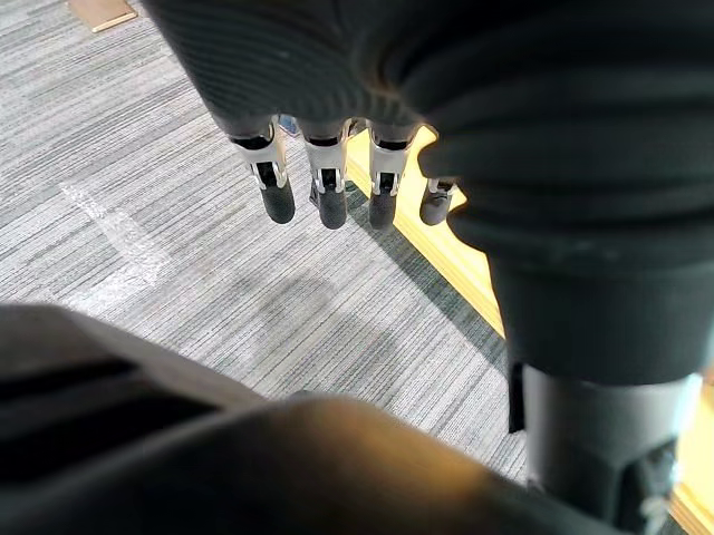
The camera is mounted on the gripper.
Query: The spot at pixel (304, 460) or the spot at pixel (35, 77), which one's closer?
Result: The spot at pixel (304, 460).
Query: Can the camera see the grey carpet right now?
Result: Yes.
